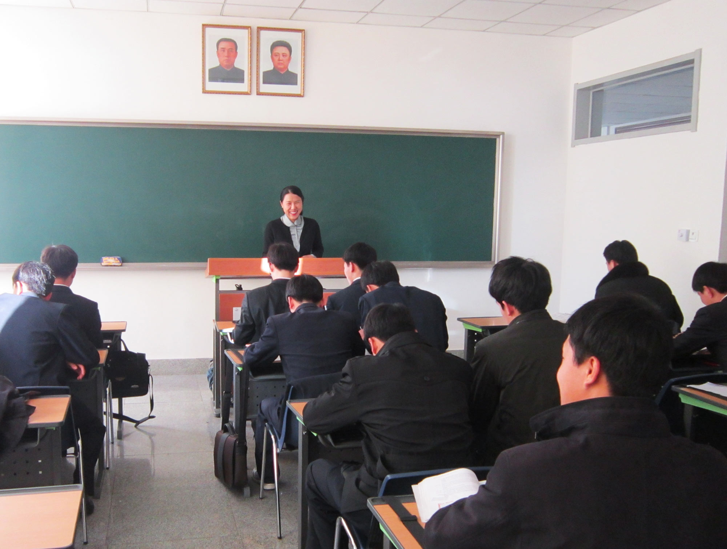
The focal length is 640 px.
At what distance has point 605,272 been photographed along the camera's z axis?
5898 millimetres

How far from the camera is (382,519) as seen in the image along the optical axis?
1492 mm

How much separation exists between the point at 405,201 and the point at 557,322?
3839 mm

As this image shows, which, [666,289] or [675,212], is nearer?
[666,289]

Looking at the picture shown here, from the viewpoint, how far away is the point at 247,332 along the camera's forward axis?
3.59 meters

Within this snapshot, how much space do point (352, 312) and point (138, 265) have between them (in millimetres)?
2511

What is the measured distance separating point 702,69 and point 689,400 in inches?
117

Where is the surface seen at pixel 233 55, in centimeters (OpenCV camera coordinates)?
(-111, -187, 551)

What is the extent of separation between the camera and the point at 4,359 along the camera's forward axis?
274 centimetres

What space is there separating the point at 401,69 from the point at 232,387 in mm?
3477

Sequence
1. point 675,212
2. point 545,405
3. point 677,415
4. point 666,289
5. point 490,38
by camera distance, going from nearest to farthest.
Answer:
1. point 545,405
2. point 677,415
3. point 666,289
4. point 675,212
5. point 490,38

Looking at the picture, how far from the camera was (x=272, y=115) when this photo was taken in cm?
567

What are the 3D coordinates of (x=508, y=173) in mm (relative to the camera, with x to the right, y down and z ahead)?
(1414, -981, 6281)

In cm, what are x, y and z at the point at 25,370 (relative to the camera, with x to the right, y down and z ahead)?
(-146, 42, 278)

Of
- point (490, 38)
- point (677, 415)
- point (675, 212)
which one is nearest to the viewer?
point (677, 415)

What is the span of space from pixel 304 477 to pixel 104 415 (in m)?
2.25

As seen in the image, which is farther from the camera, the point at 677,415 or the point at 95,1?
the point at 95,1

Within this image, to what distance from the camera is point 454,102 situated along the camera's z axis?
19.9 feet

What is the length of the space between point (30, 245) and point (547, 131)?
4800mm

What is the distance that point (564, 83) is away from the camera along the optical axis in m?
6.29

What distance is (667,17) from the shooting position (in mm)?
5059

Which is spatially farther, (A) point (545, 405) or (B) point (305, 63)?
(B) point (305, 63)

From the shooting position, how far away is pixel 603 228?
19.3ft
